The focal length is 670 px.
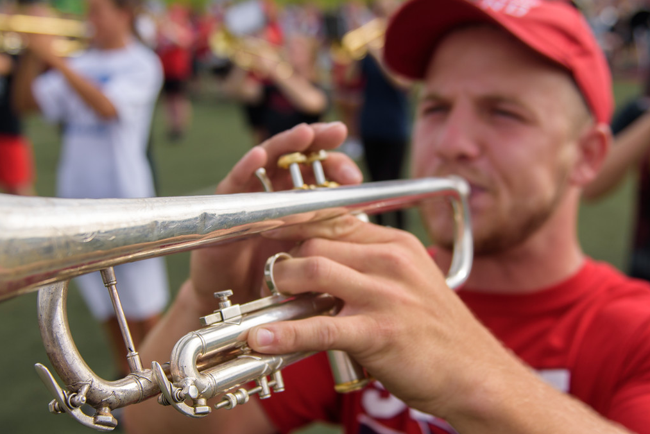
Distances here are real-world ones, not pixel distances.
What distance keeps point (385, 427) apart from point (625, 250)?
6.08 metres

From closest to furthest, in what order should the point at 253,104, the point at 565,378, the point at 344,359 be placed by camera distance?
1. the point at 344,359
2. the point at 565,378
3. the point at 253,104

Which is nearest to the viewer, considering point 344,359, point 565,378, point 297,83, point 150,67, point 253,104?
point 344,359

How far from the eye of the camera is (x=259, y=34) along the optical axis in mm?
7778

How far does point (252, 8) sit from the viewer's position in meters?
8.02

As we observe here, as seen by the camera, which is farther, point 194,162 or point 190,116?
point 190,116

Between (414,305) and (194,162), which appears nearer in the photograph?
(414,305)

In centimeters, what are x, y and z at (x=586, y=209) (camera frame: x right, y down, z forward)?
(309, -8, 806)

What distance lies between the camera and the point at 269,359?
3.12ft

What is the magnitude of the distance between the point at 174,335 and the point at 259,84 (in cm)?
667

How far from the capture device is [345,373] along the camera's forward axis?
3.61 feet

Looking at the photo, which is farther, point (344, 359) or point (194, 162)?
point (194, 162)

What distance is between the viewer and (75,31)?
21.4ft

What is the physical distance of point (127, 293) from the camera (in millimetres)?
3998

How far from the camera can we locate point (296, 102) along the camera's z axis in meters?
6.47

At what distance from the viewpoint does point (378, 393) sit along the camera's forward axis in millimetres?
1389

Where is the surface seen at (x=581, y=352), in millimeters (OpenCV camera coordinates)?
(511, 272, 1352)

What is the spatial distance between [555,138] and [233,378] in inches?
34.5

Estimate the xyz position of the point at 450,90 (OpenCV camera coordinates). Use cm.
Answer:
(27, -27, 146)

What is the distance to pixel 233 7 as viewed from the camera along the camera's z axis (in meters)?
8.37

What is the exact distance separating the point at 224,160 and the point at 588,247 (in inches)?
241

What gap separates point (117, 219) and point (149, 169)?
3.54 meters

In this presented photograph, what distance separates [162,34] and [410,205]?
14.2 metres
